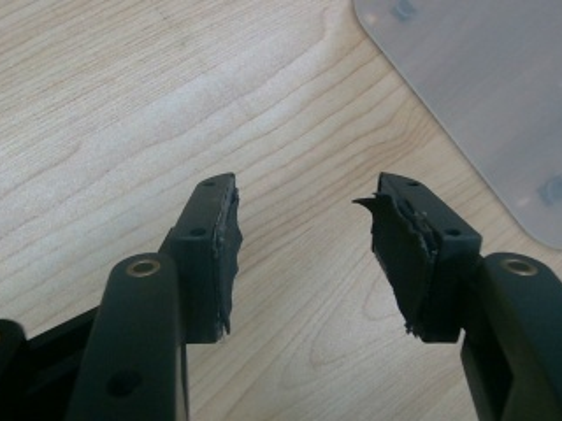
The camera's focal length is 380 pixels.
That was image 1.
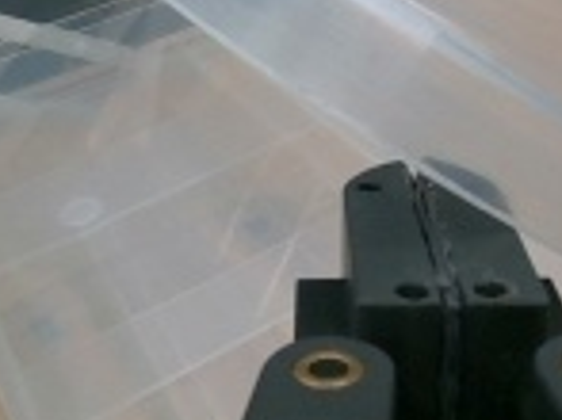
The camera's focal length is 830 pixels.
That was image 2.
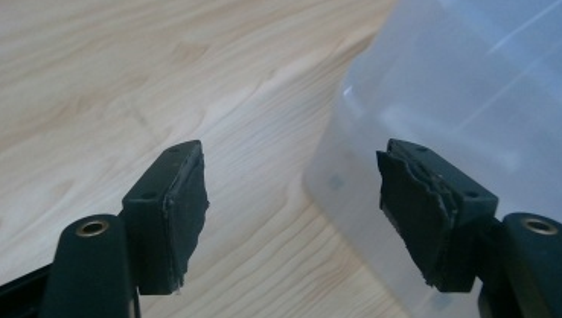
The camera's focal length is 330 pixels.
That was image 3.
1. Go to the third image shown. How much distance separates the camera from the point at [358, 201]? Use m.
0.274
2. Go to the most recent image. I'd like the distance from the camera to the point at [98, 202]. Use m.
0.237
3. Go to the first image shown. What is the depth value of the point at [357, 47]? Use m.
0.190
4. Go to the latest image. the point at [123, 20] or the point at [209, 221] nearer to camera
point at [209, 221]
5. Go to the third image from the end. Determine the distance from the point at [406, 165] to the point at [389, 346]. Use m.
0.082
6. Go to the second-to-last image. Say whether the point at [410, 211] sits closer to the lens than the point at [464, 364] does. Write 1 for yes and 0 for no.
0
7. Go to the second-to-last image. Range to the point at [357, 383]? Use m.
0.069
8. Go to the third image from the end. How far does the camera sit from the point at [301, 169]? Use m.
0.173
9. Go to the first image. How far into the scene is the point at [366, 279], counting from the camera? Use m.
0.166
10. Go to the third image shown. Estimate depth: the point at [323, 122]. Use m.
0.305
